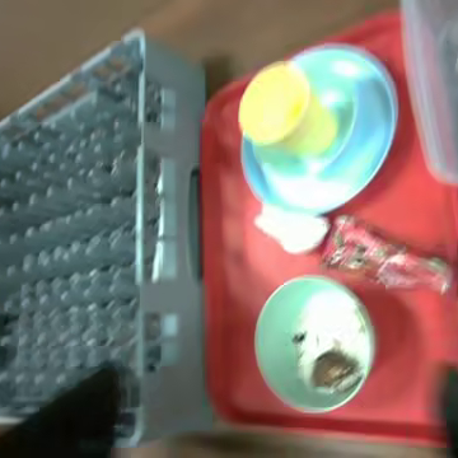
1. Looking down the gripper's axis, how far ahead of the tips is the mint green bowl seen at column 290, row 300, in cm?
27.8 centimeters
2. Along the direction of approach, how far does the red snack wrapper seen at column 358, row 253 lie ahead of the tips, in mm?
286 millimeters
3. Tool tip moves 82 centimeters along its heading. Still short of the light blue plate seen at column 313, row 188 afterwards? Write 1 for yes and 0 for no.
0
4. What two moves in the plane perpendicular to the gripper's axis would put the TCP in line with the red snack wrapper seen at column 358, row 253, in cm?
right: 7.4 centimeters, down: 12.0 centimeters
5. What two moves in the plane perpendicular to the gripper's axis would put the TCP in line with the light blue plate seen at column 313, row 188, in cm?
right: 3.4 centimeters, down: 7.6 centimeters
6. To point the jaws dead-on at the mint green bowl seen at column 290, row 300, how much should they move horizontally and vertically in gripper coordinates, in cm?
right: 0.9 centimeters, down: 16.9 centimeters
